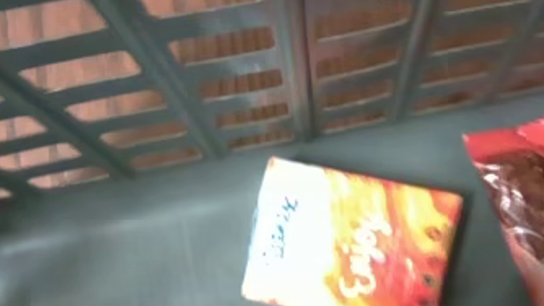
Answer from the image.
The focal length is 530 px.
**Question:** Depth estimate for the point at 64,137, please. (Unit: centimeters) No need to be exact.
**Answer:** Around 17 centimeters.

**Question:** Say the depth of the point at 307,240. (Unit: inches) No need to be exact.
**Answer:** It's about 7 inches away.

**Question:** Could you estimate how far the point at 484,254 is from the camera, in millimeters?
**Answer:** I'd say 206 millimeters.

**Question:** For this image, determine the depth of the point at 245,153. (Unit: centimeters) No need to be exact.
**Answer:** 21 centimeters or so.

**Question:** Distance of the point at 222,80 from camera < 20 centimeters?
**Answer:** yes

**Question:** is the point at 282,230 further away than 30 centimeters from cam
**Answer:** no

